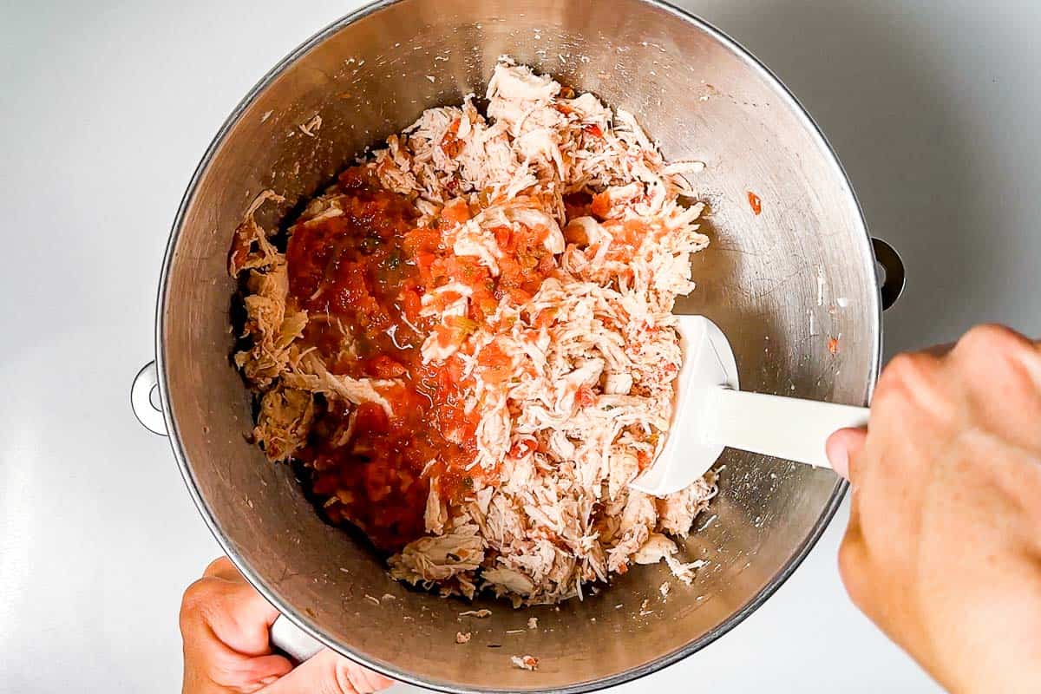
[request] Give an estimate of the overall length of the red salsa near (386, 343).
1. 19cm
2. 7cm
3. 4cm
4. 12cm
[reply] 4. 12cm
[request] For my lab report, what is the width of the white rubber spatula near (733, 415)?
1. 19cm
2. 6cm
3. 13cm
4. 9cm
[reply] 2. 6cm
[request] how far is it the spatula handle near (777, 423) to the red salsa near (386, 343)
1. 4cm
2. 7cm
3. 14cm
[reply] 3. 14cm
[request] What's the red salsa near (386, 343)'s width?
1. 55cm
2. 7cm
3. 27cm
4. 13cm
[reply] 2. 7cm
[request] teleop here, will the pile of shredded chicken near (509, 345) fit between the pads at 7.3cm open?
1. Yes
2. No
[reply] 2. No
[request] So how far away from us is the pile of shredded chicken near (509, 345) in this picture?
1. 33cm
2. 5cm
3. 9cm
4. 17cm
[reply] 1. 33cm
